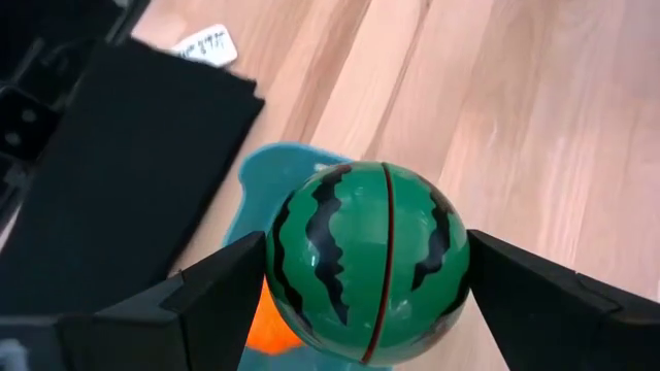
Give me the direct distance from the watermelon at (367, 262) to pixel (396, 187). Give it in cm. Format: JSON

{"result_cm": 2.2}

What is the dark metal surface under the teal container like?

The surface under the teal container isn't dark metal; it is light brown with a wood grain look.

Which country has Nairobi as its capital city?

Kenya

Need the closer of the watermelon at (367, 262) and pixel (139, 64) to the camera. Format: JSON

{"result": "watermelon at (367, 262)"}

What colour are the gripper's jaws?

Black

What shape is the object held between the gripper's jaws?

It is round, like a ball.

How far into the scene is pixel (180, 142), counting from the camera (cm)? Format: JSON

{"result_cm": 23.4}

